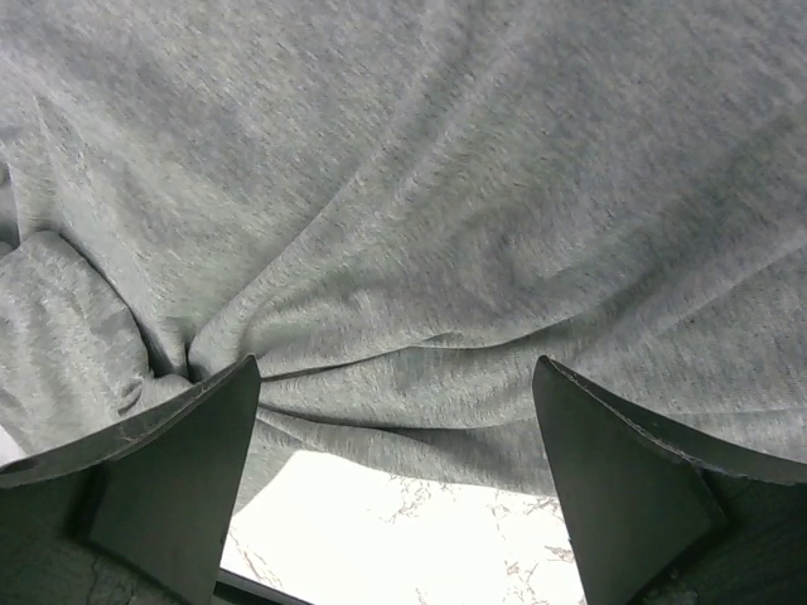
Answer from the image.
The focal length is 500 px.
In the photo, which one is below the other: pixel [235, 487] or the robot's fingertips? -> Pixel [235, 487].
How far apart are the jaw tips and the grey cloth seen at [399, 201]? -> 7.4cm.
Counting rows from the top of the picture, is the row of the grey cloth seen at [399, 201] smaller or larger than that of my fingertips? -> Smaller.
